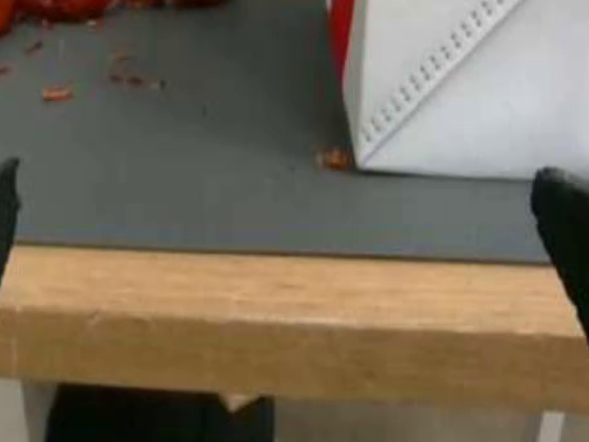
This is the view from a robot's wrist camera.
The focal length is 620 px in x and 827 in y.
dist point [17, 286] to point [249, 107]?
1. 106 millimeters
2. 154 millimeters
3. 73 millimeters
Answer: 2
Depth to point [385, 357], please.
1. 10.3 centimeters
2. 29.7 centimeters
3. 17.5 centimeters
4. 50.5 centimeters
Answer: 3
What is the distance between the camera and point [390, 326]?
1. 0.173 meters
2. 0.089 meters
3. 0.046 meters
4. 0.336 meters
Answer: 1
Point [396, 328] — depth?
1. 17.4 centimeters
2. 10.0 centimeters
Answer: 1
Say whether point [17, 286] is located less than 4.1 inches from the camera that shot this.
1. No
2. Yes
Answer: 1
